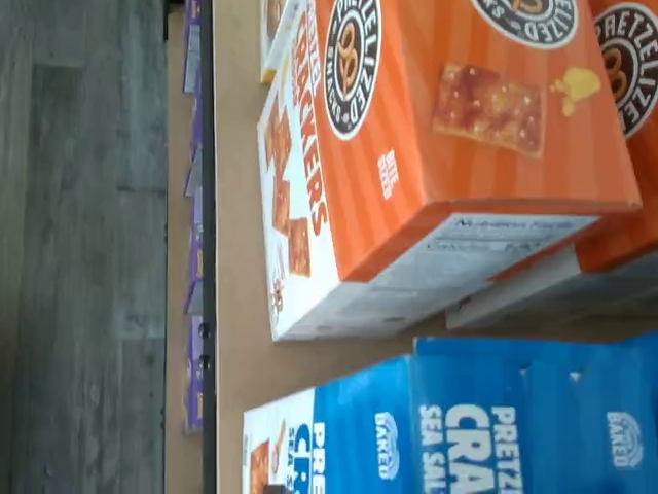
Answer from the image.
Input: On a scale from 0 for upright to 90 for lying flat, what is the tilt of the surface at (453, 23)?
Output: About 86 deg
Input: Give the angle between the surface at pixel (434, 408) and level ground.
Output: About 12 deg
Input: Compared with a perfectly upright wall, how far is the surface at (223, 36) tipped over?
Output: About 90 deg
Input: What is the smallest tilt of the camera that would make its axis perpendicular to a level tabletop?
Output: About 23 deg
